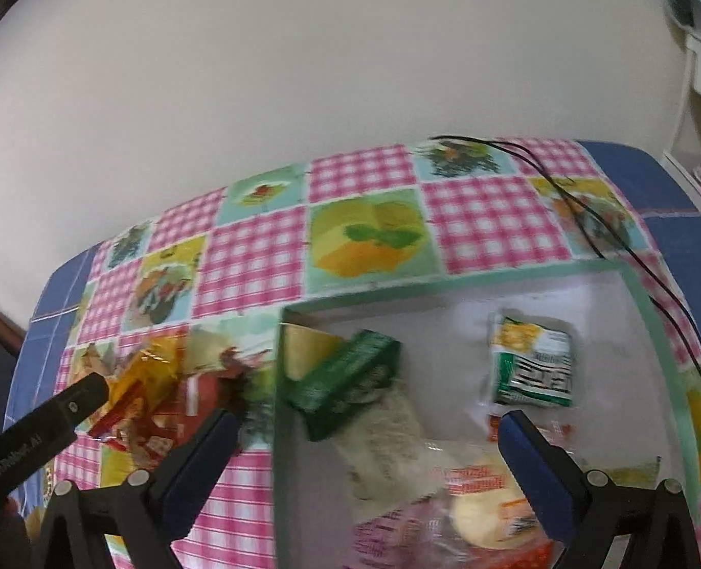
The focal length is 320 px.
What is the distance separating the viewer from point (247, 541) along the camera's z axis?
0.521 ft

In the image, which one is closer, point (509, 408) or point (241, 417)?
point (509, 408)

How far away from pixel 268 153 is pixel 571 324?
39.9 centimetres

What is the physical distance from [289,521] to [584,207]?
1.246 feet

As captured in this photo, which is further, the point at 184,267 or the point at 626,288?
the point at 184,267

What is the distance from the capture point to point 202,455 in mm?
75

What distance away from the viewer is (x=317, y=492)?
0.17 m

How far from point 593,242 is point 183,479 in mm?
341

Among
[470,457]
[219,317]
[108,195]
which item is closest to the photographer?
[470,457]

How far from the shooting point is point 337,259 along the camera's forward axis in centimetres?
28.2

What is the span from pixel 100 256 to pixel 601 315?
0.68m

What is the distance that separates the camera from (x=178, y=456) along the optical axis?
0.07 meters

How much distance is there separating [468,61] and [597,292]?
1.029 feet

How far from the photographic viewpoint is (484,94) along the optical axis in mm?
333

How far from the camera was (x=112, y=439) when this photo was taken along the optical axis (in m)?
0.17

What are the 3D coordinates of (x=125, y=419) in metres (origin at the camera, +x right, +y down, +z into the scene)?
(-0.174, 0.096, 0.178)

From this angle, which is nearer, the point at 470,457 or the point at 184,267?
the point at 470,457

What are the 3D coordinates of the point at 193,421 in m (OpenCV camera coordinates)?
(-0.120, 0.099, 0.198)

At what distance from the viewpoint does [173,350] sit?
0.27 metres

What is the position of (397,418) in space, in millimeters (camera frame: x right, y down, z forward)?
(27, 78, 171)

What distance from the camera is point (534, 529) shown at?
91 millimetres

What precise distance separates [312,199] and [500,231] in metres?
0.20

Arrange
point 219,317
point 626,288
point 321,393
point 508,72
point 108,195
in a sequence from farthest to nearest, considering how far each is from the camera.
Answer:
point 108,195 > point 508,72 > point 219,317 > point 626,288 > point 321,393
